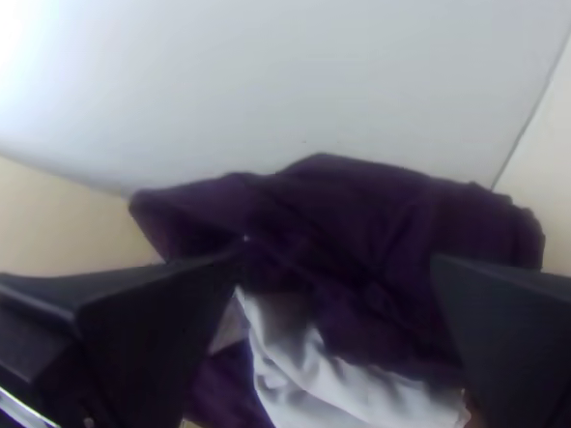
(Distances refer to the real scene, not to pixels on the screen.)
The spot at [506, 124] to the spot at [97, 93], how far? 72.8cm
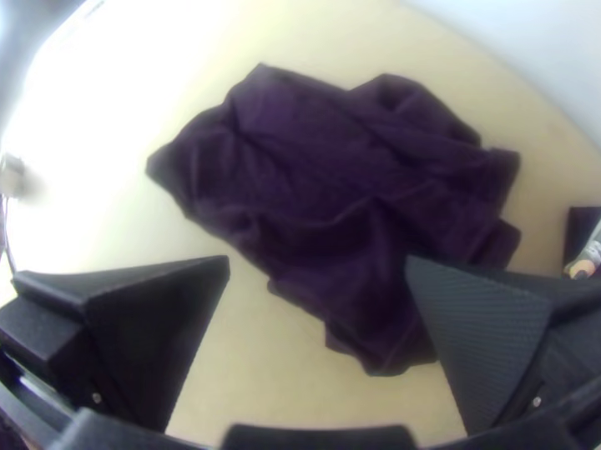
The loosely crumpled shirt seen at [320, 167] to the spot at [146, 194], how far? 21.4cm
